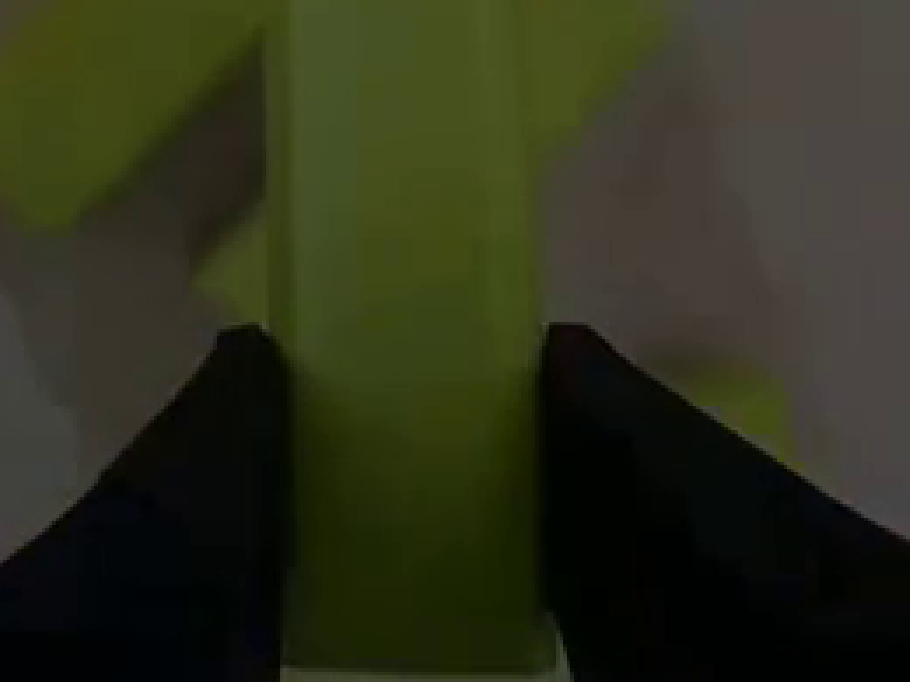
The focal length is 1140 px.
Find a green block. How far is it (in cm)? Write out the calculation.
Position in the image: (407, 299)
Edges: (271, 260), (536, 249)
Size in pixels = √((536 - 271)² + (260 - 249)²) = 265 px
Real size ≈ 2.3 cm
Distance from the camera = focal length · real size / size in pixels = 1140 · 2.3 / 265 = 9.9 cm
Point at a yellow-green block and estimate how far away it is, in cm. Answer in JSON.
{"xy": [617, 22], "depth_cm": 14.2}
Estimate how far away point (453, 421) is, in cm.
9.5
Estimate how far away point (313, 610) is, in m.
0.093
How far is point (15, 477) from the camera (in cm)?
17.1
